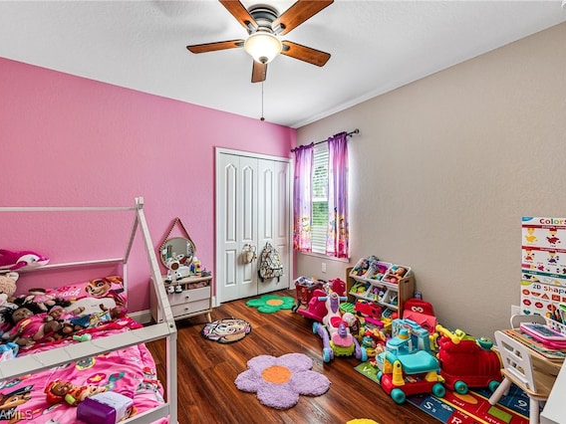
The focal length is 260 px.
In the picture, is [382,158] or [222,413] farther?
[382,158]

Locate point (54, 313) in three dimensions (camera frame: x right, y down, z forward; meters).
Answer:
(-1.77, 0.78, 2.03)

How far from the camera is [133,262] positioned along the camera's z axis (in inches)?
115

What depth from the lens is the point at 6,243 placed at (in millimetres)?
2310

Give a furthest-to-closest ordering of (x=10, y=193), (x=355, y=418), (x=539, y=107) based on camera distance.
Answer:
1. (x=10, y=193)
2. (x=539, y=107)
3. (x=355, y=418)

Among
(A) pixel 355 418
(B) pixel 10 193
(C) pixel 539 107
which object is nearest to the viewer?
(A) pixel 355 418

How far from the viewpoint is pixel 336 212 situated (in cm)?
345

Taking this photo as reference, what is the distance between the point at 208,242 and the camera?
3461 millimetres

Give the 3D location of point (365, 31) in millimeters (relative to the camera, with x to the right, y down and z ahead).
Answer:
(615, -1356, 1984)

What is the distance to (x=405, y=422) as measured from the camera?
1.62 meters

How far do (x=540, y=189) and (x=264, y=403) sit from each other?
8.21 feet

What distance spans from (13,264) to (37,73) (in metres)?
1.74

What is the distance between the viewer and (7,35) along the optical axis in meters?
1.99

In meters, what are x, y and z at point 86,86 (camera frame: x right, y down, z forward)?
(-1.98, -1.27, 2.64)

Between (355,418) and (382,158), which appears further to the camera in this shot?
(382,158)

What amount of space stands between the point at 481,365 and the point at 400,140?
210 cm

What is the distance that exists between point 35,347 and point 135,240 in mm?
1259

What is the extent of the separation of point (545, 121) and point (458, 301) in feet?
5.15

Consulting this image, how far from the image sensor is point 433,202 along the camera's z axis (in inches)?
102

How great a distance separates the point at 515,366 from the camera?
1613mm

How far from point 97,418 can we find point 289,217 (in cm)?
339

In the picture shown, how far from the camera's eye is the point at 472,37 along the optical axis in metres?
2.06

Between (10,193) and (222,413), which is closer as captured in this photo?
(222,413)
